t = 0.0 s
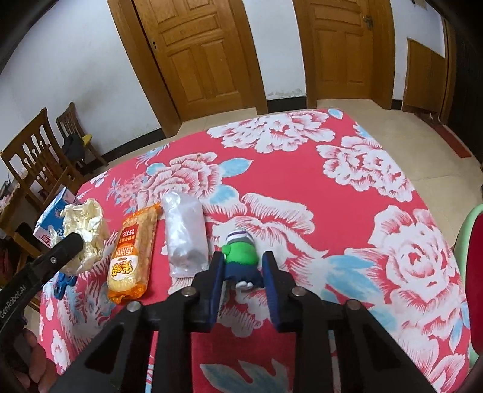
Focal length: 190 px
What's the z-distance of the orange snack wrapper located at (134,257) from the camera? 13.4cm
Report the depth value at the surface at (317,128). 22.2cm
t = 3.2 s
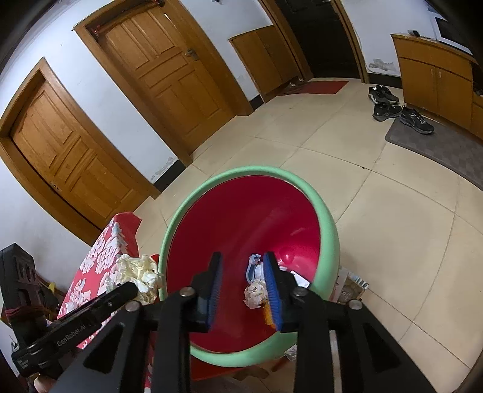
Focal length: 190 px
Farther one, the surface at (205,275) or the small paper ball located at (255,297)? the small paper ball located at (255,297)
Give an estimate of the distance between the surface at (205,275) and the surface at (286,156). 113.8cm
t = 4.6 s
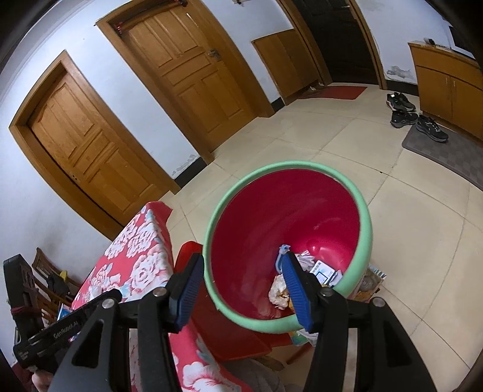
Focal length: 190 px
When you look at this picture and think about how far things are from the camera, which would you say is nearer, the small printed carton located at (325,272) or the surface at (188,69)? the small printed carton located at (325,272)
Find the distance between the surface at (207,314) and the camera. 27.0cm
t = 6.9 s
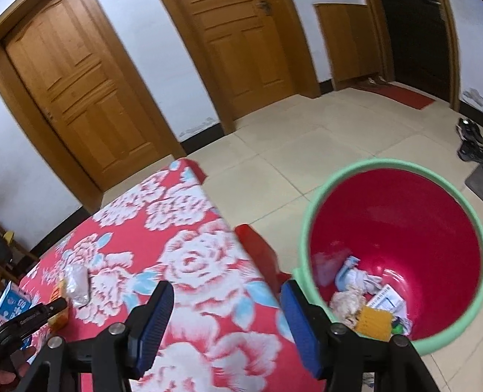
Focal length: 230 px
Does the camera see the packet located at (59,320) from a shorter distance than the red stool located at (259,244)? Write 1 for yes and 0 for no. 1
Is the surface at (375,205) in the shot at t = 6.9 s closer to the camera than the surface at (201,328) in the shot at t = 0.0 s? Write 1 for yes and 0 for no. 0
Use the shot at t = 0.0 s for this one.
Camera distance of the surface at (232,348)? 9.7cm
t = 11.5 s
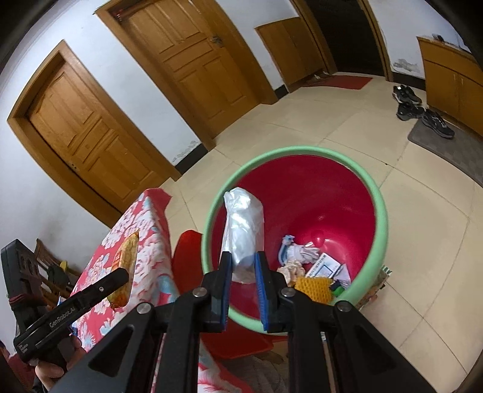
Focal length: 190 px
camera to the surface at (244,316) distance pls 16.7cm
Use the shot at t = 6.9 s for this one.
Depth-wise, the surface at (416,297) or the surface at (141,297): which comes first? the surface at (141,297)
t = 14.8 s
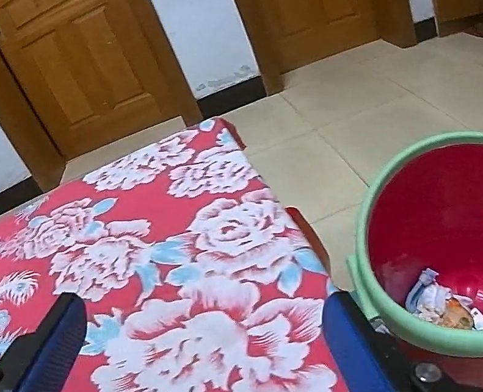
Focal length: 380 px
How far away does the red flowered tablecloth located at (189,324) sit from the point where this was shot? 27.9cm
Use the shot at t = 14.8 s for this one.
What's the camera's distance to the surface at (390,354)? 8.4cm
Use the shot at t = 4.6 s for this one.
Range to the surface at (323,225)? 37.3cm
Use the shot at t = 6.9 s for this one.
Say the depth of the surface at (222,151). 162.3cm
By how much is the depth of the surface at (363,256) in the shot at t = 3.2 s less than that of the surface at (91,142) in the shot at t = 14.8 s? 152.1cm
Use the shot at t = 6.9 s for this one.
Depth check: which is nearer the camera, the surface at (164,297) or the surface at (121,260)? the surface at (164,297)
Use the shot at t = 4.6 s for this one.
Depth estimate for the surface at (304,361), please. 44.5cm
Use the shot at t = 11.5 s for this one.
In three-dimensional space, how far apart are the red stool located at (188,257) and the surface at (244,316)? 21.1cm
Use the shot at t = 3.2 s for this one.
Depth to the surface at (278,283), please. 8.7cm
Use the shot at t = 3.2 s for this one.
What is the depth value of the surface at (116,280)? 23.2cm
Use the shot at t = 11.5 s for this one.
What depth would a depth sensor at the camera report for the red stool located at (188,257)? 34.8cm
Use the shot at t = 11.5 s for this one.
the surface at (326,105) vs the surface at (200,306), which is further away the surface at (326,105)
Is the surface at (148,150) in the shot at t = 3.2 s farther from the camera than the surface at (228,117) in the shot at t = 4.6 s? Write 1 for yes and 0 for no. 0
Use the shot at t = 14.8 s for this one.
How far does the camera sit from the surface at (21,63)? 173.9cm
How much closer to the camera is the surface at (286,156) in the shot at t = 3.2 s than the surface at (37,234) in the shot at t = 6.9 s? 38.1cm
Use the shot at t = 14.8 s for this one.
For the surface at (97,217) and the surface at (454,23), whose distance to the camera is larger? the surface at (454,23)
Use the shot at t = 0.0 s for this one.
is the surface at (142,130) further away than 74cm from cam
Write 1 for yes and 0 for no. 1
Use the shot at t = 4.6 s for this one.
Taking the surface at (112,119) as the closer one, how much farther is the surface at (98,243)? 39.9cm
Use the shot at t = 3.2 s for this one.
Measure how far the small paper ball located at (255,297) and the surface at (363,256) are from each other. 46.8cm
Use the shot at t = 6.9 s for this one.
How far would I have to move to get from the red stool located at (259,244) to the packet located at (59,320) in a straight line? 34.5cm
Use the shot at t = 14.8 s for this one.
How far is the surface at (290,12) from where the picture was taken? 190.9cm
